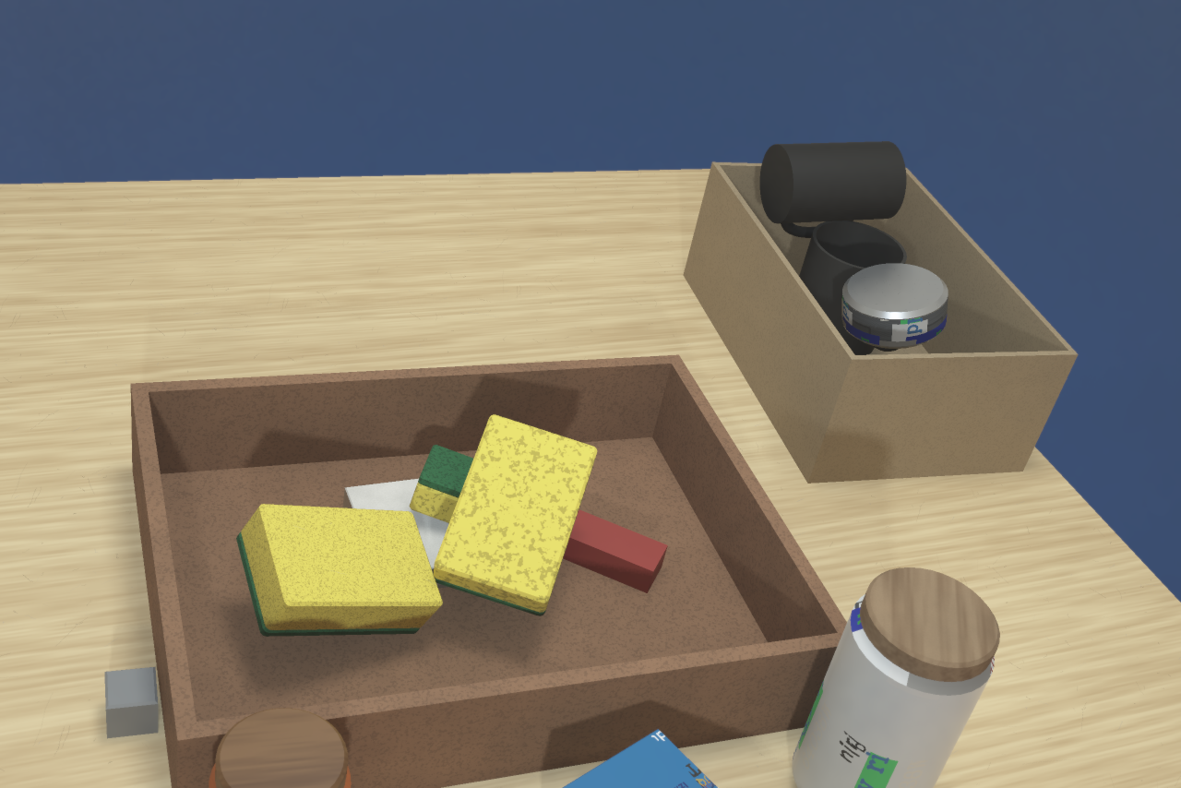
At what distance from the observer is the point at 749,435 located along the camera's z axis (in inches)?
44.13

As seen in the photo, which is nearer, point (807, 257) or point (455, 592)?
point (455, 592)

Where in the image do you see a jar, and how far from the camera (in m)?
(899, 685), 0.743 m

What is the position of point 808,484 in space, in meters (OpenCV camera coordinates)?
(0.171, 0.071, 1.083)

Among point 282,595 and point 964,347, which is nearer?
point 282,595

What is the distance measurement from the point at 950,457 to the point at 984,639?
14.88 inches

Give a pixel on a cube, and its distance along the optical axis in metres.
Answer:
(131, 702), 0.769 metres

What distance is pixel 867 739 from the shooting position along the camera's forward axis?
77.2 centimetres

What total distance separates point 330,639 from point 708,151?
300.9 centimetres

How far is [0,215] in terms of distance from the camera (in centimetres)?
118.2

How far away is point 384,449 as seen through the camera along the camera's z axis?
1009mm

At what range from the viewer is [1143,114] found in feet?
14.899

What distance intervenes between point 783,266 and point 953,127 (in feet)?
10.721

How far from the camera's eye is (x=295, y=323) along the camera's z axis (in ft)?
3.718

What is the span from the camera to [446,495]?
0.916 m

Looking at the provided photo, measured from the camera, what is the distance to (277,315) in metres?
1.138

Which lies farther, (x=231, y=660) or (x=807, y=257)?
(x=807, y=257)

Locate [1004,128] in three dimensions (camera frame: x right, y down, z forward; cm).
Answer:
(126.5, -81.1, 423.0)

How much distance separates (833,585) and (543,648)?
23.1cm
